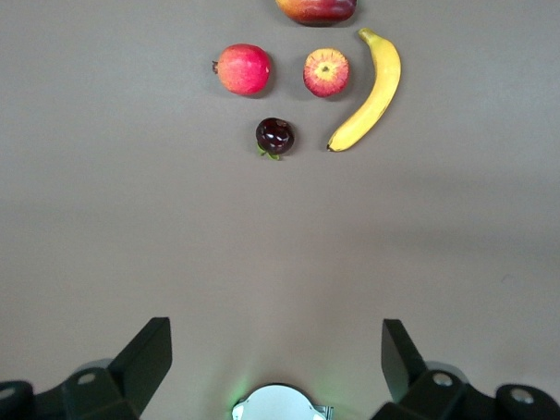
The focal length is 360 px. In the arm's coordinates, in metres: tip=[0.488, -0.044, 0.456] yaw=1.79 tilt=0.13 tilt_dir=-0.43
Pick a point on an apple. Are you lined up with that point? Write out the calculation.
Apple: pixel (326, 72)
Going straight down, the gripper lands at: (314, 186)
Gap right in the picture: about 0.022 m
Gap up in the picture: about 0.176 m
Picture right, in the arm's axes = (cos(yaw), sin(yaw)) = (cos(1.79), sin(1.79)) = (-0.217, 0.976)
Picture up, in the arm's axes = (-sin(yaw), cos(yaw)) = (-0.976, -0.217)
Move = gap right * picture right + gap up * picture up = 0.022 * (-0.217, 0.976) + 0.176 * (-0.976, -0.217) = (-0.177, -0.017) m
Goal = tip + move = (0.488, -0.044) + (-0.177, -0.017) = (0.311, -0.061) m
Distance to move = sqrt((-0.177)^2 + (-0.017)^2) = 0.178 m
Lined up (within 0.02 m)? 0.178 >= 0.02, so no
